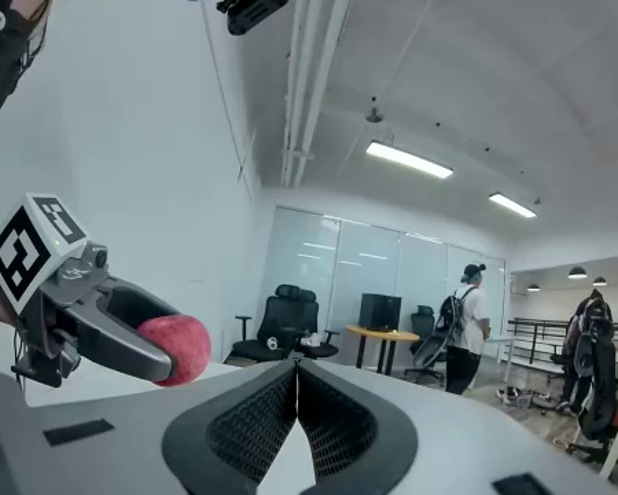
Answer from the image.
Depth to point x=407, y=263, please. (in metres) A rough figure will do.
3.29 metres.
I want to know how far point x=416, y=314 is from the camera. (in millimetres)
3012 millimetres.
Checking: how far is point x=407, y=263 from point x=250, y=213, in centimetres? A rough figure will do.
259 centimetres.
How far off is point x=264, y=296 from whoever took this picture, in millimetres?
2901 millimetres.
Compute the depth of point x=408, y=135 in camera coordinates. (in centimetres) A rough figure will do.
264 centimetres.
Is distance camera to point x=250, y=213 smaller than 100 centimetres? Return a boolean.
False
